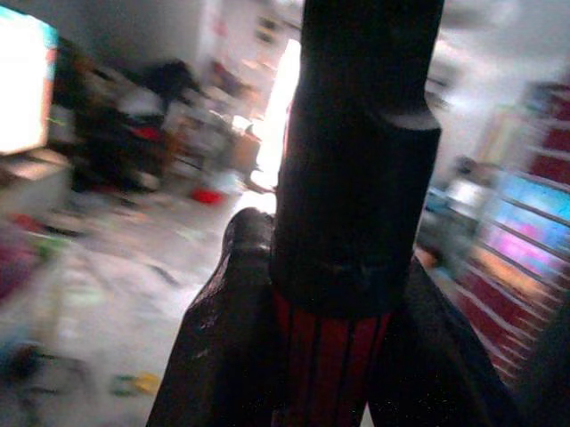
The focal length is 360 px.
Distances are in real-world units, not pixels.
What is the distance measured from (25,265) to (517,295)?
3.373ft

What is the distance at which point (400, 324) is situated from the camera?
60mm

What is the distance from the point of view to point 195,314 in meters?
0.062

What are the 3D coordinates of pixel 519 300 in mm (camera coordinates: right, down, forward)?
(389, 148, 608)

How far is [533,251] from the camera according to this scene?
2.023 ft

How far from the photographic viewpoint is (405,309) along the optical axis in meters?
0.061

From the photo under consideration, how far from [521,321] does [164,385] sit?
2.265 feet

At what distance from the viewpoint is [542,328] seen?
1.849ft

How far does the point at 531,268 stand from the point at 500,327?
0.380 feet

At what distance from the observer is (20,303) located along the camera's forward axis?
2.721 ft

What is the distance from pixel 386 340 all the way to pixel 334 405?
17 mm

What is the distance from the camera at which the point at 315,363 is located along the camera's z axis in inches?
2.43

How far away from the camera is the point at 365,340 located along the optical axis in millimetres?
59

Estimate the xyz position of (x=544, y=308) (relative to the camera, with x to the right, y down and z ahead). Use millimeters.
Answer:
(400, 150, 564)

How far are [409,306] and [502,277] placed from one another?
71.1 centimetres

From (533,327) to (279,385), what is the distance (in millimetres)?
666

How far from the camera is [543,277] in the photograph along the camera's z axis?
0.580 m

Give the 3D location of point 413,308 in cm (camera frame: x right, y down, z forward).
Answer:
(2.1, 1.6, 6.1)
